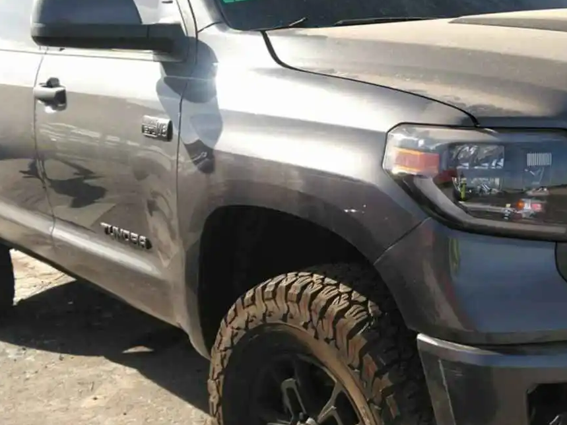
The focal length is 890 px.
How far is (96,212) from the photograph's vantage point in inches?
127

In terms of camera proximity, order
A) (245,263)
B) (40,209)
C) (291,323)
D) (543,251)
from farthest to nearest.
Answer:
(40,209)
(245,263)
(291,323)
(543,251)

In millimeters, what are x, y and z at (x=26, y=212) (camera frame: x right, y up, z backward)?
(-1048, -3, -3813)

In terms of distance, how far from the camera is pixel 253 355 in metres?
2.39

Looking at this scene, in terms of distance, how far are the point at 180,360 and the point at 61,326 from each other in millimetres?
1063

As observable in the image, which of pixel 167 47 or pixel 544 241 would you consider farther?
pixel 167 47

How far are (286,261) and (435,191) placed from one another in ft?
2.81

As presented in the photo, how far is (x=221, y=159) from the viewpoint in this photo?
243 cm

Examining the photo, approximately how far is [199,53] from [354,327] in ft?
3.41

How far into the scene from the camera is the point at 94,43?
276 centimetres

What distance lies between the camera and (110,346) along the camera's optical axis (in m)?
4.65

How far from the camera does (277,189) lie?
2225 millimetres

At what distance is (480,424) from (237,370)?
2.70ft

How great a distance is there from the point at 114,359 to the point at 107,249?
4.62ft

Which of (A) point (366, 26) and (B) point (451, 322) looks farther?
(A) point (366, 26)

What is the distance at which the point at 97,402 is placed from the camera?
13.0ft

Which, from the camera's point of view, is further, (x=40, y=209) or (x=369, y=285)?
(x=40, y=209)

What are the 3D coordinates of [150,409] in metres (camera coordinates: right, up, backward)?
(-0.55, -0.83, -3.81)

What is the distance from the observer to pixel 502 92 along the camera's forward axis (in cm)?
190

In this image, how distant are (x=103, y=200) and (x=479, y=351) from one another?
5.62ft

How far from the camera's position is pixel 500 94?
190 cm

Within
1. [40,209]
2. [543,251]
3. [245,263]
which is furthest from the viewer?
[40,209]

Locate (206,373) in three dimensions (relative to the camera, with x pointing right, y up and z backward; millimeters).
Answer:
(-347, -737, -4119)
